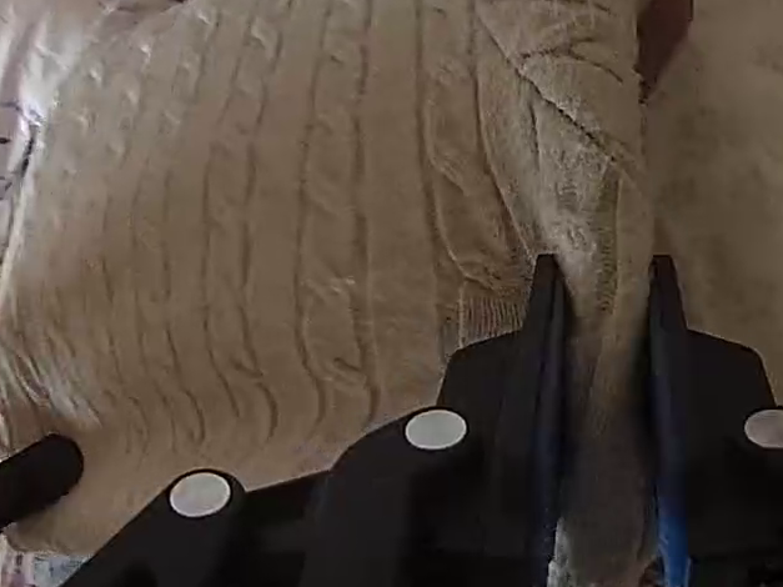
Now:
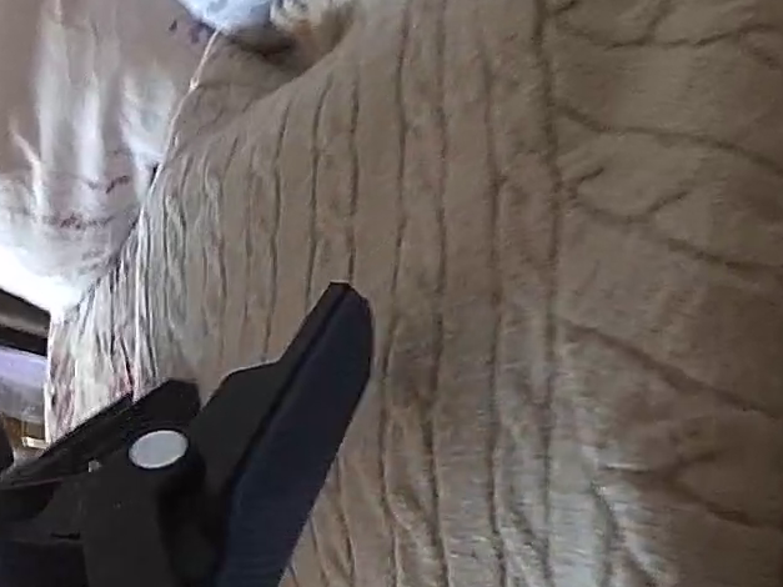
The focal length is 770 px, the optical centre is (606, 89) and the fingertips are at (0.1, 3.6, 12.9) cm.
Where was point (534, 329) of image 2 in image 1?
[455, 13]
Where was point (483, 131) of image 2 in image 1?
out of view
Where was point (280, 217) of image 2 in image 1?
[216, 40]
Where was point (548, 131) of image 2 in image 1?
out of view
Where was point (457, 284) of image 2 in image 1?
[383, 19]
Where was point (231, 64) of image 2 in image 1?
out of view
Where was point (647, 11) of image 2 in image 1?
out of view
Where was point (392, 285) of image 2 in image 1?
[319, 43]
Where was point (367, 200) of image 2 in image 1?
[301, 5]
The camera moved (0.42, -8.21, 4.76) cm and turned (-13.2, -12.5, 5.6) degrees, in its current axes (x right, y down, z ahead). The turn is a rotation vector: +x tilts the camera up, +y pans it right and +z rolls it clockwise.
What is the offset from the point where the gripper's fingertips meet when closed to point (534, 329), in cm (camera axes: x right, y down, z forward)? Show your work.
Match in image 1: (455, 13)
Lens distortion: small
Without the rotation = (455, 13) rotated by (13.2, 12.5, -5.6) degrees = (606, -163)
Shift in y = -163 - 329 = -492 px
Pixels from centre = -163 - 89 = -252 px
Depth = (focal length × move down - pixels from centre × move ahead) / shift = (770 × (-8.21) - (-252) × 4.76) / (-492) = (-6321.7 - (-1199.52)) / (-492) = -5122.18 / (-492) = 10.4 cm
Right of the camera ≈ -1.0 cm
Down from the camera ≈ 3.4 cm
From the fingertips = (right, down, depth) - fingertips = (-1.0, 3.4, 10.4) - (0.1, 3.6, 12.9) = (-1.1, -0.2, -2.5) cm
Between the fingers? yes
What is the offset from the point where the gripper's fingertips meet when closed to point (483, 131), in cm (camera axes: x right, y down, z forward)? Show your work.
Match in image 1: out of view, so can't triangulate
Depth by eye ≈ 12.7 cm
Right of the camera = (x - centre x) × depth / focal length = (483 - 606) × 12.7 / 770 = -2.0 cm
Down from the camera = (y - centre y) × depth / focal length = (131 - 89) × 12.7 / 770 = 0.7 cm
From the fingertips = (right, down, depth) - fingertips = (-2.0, 0.7, 12.7) - (0.1, 3.6, 12.9) = (-2.1, -2.9, -0.2) cm
Between the fingers? no
